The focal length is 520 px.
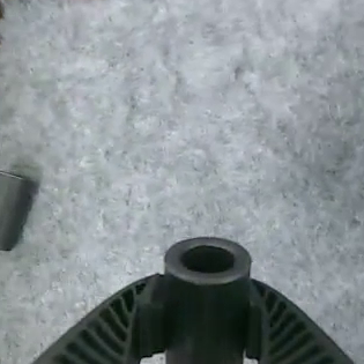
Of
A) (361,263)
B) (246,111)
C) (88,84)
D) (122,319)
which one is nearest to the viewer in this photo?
(122,319)

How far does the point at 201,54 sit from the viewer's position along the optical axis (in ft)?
0.777

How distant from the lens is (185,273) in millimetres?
116

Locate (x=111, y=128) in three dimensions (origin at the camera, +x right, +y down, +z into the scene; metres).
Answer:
(-0.032, -0.024, 0.246)

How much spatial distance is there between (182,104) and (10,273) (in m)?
0.113

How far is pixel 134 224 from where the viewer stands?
0.769ft

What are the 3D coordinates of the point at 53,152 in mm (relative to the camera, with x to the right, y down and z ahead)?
(-60, -14, 255)

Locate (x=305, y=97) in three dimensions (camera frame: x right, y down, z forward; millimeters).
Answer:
(52, -36, 217)

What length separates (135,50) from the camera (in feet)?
0.815

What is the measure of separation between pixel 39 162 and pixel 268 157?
110 mm

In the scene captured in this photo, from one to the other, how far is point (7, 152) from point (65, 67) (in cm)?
5.0

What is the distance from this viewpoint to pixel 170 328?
0.121 m

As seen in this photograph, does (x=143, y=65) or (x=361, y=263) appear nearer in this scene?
(x=361, y=263)

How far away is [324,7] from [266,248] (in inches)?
4.15

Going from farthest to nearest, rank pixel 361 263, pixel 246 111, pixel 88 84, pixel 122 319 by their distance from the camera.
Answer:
pixel 88 84, pixel 246 111, pixel 361 263, pixel 122 319

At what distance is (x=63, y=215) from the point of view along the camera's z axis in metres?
0.247

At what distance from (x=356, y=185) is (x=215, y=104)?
71 millimetres

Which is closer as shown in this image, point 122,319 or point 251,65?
point 122,319

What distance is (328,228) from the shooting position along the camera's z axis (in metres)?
0.205

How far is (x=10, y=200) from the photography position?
9.60 inches

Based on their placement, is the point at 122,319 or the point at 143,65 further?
the point at 143,65

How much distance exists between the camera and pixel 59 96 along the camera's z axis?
259 millimetres
